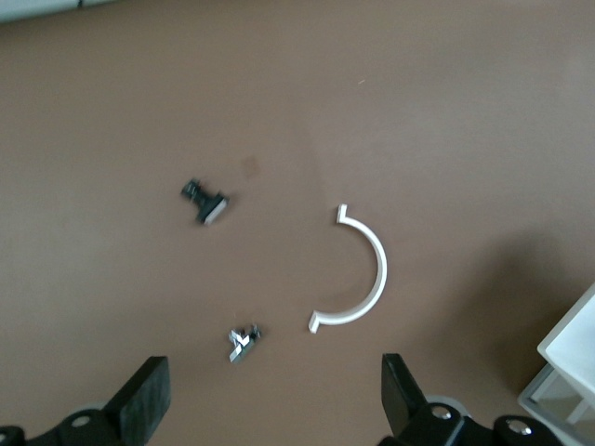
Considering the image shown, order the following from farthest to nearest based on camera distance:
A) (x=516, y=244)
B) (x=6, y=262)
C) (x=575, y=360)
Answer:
1. (x=516, y=244)
2. (x=6, y=262)
3. (x=575, y=360)

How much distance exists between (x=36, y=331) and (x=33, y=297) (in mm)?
49

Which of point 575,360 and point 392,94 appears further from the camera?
point 392,94

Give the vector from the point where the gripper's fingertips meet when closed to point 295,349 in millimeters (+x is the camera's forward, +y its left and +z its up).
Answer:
(390, -2, -127)

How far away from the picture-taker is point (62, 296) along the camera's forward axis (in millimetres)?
527

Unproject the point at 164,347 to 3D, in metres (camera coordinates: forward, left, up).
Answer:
(0.539, 0.205, -0.182)

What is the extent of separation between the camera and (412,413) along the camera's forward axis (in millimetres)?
113

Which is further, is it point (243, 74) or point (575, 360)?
point (243, 74)

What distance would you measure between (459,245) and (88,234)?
56.9 cm

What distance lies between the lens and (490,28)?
0.575 meters

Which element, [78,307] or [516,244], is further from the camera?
[516,244]

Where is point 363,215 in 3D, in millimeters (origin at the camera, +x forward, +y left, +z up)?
(561, -99, 19)

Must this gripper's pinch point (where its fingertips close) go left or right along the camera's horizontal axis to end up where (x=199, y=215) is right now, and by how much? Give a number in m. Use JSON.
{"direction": "left", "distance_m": 0.134}

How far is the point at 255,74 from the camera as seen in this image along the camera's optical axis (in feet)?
1.792

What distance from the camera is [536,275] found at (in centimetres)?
58.4

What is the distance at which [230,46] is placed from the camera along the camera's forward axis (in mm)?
543

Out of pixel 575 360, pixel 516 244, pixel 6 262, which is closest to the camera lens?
pixel 575 360

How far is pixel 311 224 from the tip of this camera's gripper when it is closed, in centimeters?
39.7

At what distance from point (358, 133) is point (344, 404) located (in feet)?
1.392

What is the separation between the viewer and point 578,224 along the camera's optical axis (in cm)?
58.8

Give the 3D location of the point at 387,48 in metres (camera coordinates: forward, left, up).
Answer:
(0.562, -0.136, 0.280)

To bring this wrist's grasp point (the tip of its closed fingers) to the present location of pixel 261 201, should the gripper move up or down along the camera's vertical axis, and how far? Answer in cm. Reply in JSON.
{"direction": "up", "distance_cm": 10.2}

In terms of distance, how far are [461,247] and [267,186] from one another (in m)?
0.323

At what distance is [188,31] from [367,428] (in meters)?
0.672

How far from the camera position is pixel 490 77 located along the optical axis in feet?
1.887

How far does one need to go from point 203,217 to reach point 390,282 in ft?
0.992

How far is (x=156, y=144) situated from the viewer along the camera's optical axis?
53.5 centimetres
